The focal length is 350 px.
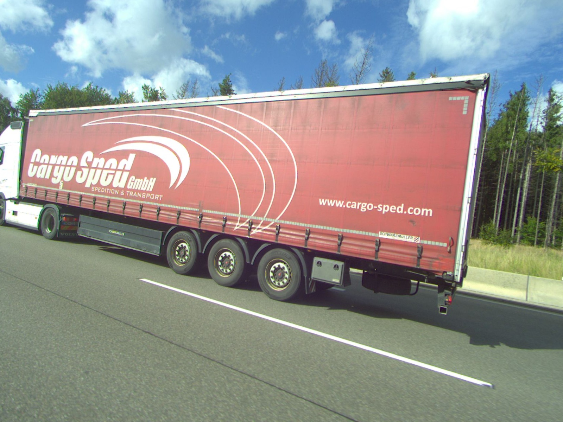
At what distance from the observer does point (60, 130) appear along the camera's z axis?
35.3 ft

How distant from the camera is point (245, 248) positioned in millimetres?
7559

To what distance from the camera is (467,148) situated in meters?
5.28

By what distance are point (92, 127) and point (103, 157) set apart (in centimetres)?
112

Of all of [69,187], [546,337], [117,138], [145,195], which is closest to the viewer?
[546,337]

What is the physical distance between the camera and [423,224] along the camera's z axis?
5.45 metres

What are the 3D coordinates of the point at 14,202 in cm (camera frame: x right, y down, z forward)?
(-947, -31, 1201)

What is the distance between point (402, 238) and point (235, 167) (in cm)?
363

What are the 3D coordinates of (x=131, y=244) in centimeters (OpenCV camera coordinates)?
(-383, 84, 873)

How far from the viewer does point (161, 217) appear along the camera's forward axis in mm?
8274

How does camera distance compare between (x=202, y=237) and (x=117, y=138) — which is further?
(x=117, y=138)

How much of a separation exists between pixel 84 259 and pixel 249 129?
4994mm

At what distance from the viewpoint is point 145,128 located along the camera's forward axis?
347 inches

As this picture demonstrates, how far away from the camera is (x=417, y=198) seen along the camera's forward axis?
554 cm

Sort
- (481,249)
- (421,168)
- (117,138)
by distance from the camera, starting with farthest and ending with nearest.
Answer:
(117,138), (421,168), (481,249)

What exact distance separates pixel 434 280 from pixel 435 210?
1.23 metres

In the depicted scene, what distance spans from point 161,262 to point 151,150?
2.88 m

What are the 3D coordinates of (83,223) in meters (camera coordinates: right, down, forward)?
(-5.86, 0.36, 10.06)

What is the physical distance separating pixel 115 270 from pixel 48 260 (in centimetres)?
154

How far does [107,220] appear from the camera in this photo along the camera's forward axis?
9.60m

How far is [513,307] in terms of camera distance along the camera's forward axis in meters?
9.78

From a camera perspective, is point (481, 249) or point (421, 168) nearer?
point (481, 249)

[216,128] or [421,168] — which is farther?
[216,128]
